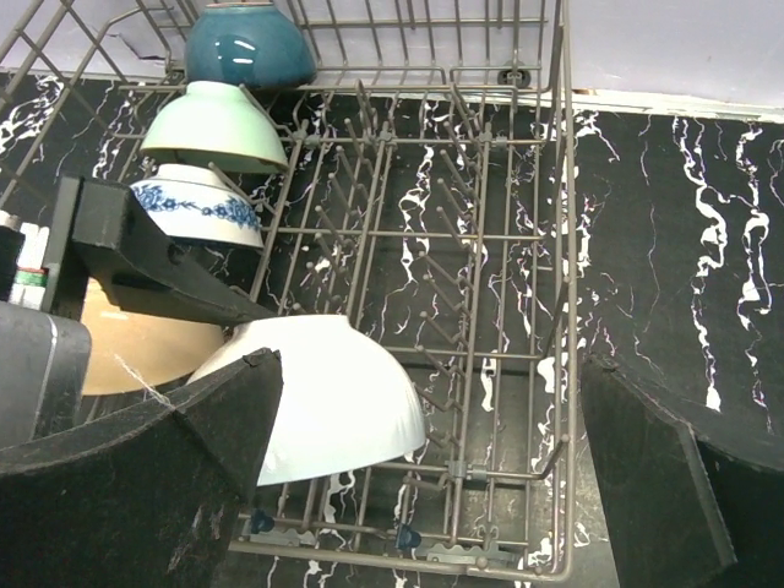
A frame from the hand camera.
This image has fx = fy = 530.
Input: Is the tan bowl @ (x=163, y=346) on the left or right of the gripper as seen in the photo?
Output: Left.
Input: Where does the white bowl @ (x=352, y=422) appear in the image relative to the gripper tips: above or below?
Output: Below.
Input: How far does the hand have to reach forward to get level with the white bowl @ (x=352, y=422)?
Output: 1.7 centimetres.
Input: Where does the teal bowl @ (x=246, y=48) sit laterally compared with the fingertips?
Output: Left by 17.4 centimetres.
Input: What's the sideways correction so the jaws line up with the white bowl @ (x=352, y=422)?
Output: Left by 3.3 centimetres.
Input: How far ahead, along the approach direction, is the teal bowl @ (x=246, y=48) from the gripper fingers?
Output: 39.6 centimetres.
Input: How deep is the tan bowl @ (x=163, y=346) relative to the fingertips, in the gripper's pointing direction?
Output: 11.2 centimetres.
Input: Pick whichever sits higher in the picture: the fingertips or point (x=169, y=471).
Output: The fingertips.
